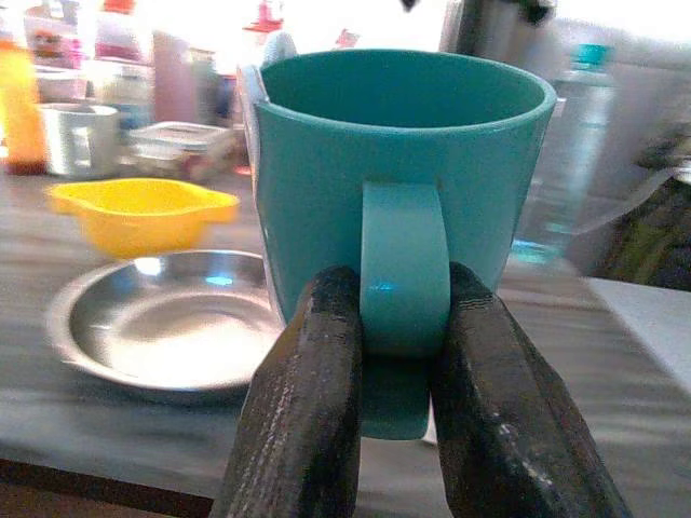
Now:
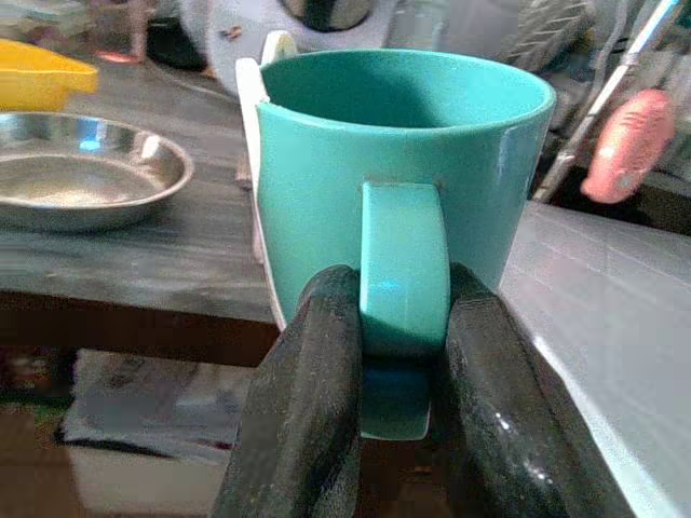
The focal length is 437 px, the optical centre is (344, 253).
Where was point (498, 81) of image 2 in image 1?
moved
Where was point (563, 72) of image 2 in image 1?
out of view
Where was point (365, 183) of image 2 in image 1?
moved
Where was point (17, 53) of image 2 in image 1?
[170, 191]
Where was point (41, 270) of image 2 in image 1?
[168, 464]
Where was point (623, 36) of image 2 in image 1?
out of view
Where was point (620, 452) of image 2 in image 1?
out of view
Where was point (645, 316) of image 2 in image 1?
out of view
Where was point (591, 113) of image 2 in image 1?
out of view
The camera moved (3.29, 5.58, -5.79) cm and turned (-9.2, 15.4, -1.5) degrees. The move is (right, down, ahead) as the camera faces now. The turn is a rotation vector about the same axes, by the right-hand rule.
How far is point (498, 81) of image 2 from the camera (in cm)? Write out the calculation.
Same point in image 1: it moved, so can't triangulate
Estimated depth ≈ 14.5 cm
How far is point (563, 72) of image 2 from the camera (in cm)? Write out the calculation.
Same point in image 1: out of view, so can't triangulate
Estimated depth ≈ 72.0 cm
